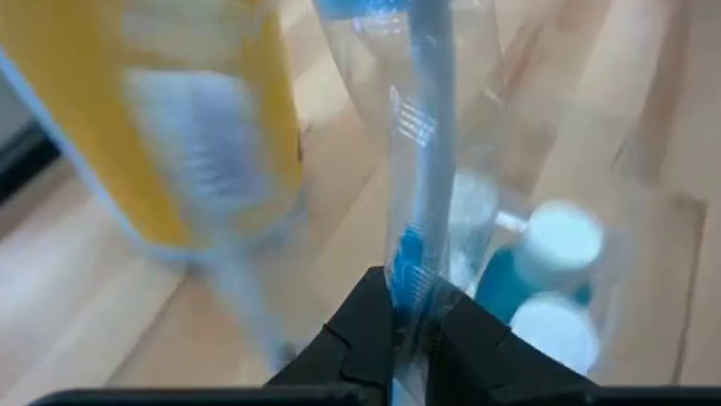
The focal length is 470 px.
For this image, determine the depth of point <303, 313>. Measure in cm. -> 23.1cm
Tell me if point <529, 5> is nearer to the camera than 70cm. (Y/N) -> Y
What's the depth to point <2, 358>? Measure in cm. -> 22.1cm
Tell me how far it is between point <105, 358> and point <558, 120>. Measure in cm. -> 29.3cm
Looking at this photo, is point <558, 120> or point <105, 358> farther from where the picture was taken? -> point <558, 120>
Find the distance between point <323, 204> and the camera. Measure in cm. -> 27.1cm
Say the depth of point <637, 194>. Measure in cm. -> 26.7cm
